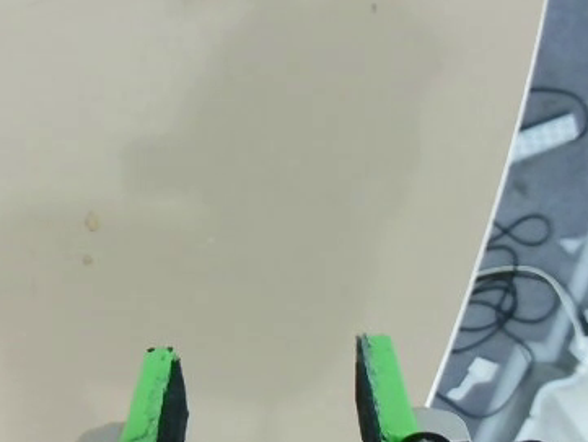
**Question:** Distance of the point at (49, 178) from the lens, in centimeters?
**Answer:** It's about 28.6 centimeters away.

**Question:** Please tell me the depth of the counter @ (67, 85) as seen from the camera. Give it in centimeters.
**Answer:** The camera is 27.1 centimeters from the counter @ (67, 85).

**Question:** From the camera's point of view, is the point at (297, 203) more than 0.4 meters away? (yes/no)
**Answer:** no

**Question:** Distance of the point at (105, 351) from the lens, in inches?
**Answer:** It's roughly 13.0 inches from the lens.

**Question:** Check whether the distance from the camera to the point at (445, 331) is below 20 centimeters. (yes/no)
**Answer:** no

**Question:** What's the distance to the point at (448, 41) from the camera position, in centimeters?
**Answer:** The depth is 29.5 centimeters.

